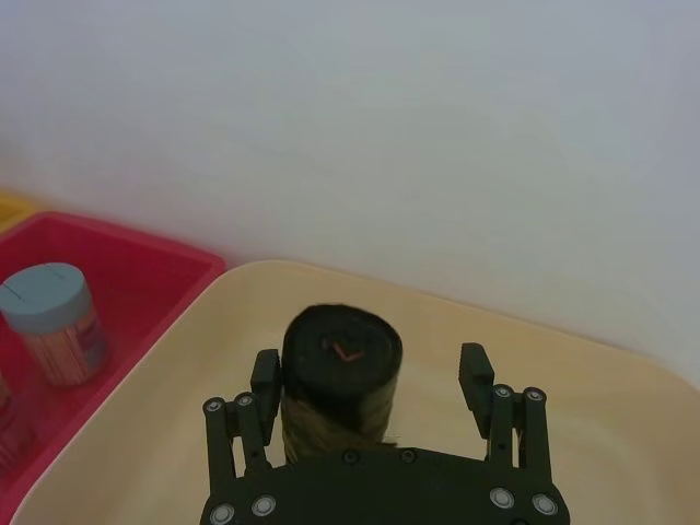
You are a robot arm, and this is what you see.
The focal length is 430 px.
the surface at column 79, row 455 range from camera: 0.217 meters
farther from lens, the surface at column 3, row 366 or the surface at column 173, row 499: the surface at column 3, row 366
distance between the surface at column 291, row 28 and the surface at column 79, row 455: 0.266 meters
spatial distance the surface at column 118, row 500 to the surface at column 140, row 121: 0.266 meters
